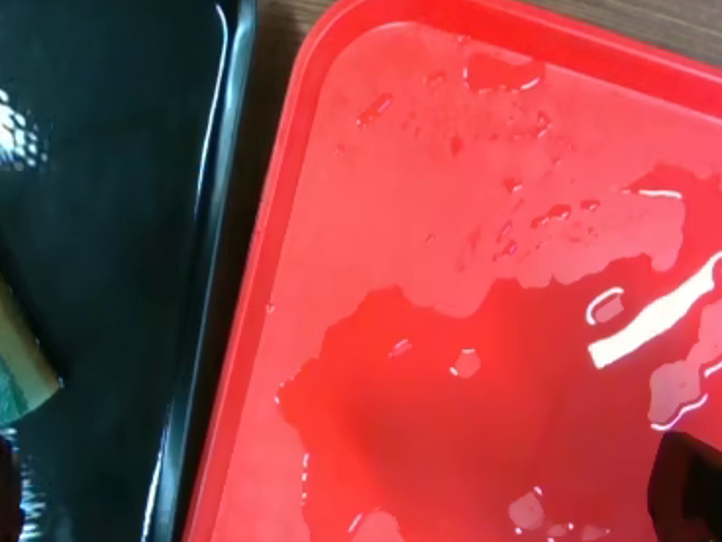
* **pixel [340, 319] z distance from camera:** 10 in.
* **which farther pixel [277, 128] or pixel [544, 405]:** Pixel [544, 405].
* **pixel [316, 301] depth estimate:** 10 in.
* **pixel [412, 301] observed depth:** 10 in.
